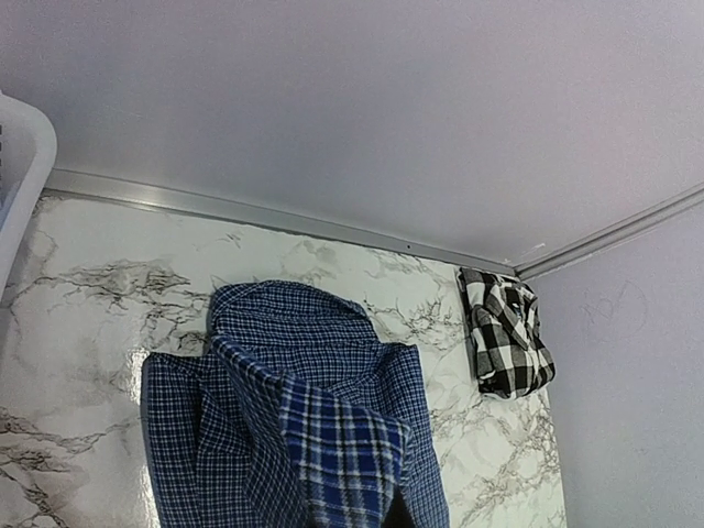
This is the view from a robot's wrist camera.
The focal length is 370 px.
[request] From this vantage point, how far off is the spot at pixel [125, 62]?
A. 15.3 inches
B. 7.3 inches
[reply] B. 7.3 inches
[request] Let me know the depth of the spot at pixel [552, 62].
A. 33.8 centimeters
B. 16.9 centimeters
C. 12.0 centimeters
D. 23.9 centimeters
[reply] D. 23.9 centimeters
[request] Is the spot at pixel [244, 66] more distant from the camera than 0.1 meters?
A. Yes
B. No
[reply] A. Yes
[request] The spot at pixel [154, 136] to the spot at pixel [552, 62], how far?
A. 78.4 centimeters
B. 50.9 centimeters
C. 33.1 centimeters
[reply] C. 33.1 centimeters
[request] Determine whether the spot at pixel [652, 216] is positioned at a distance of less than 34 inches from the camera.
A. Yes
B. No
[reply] A. Yes
